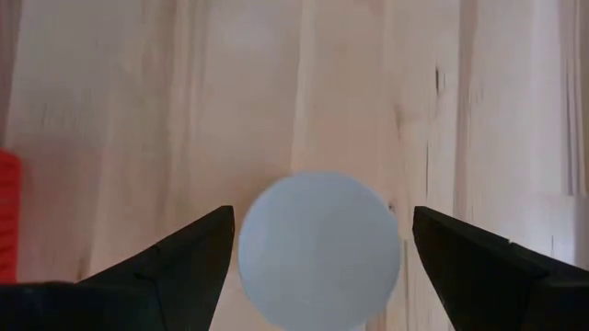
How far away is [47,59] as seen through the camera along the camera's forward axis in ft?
0.466

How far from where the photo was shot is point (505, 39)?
0.547 ft

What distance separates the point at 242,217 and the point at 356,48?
0.106 metres

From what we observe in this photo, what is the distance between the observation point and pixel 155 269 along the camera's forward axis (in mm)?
62

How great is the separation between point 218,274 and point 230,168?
0.215 ft

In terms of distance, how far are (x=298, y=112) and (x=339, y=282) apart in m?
0.094

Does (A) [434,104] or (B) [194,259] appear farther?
(A) [434,104]

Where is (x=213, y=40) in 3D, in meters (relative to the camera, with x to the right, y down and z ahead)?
(-0.044, -0.063, 0.151)

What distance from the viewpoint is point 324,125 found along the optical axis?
0.154 m

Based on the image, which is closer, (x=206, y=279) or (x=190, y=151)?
(x=206, y=279)

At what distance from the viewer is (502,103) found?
6.46 inches

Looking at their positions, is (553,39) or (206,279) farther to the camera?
(553,39)

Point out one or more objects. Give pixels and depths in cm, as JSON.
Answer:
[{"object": "pill bottle", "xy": [319, 247], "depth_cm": 7.9}]

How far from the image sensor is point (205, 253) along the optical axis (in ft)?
0.264

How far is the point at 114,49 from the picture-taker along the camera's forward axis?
0.145 meters

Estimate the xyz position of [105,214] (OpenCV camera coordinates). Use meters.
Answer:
(-0.092, 0.023, 0.140)

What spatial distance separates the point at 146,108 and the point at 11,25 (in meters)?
0.074

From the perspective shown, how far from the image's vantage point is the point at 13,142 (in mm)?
138
